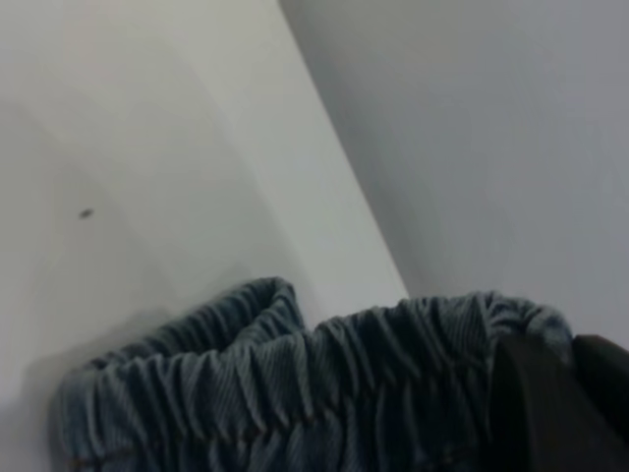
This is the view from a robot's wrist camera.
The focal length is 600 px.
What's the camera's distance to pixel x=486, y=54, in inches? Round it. approximately 14 inches
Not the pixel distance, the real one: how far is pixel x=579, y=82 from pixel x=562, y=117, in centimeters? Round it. approximately 2 centimeters
